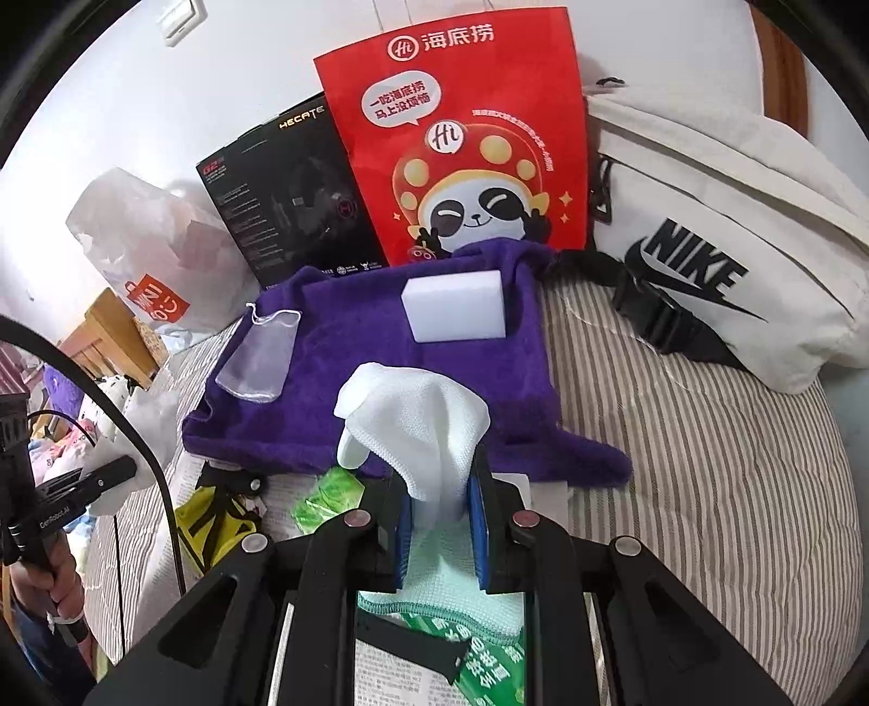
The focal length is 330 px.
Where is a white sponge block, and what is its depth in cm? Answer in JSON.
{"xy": [463, 304], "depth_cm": 26.3}
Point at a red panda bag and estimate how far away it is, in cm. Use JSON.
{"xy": [460, 118], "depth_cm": 23.4}
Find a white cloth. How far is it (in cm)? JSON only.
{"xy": [423, 422], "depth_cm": 9.8}
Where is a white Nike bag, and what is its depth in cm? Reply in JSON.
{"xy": [701, 194], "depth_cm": 17.0}
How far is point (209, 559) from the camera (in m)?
0.182
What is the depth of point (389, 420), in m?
0.092
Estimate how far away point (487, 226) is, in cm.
31.0
